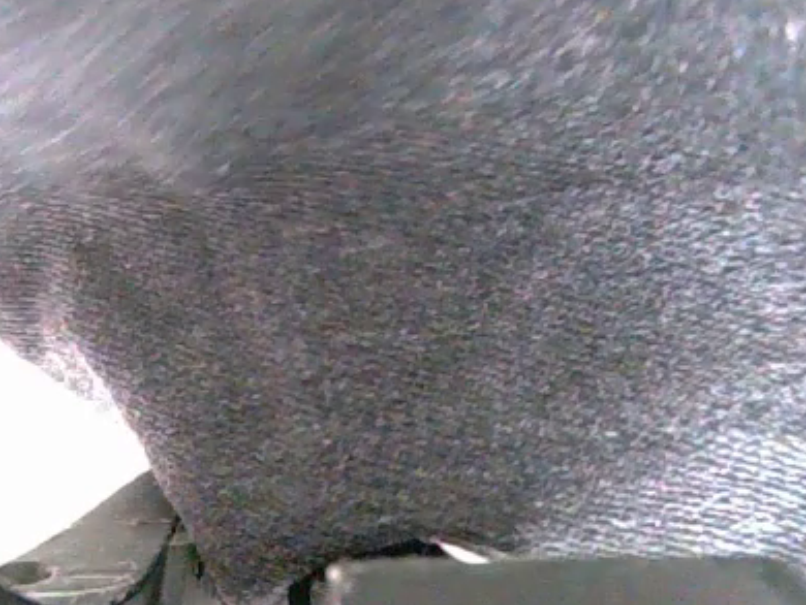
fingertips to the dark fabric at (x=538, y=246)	7.2 cm.
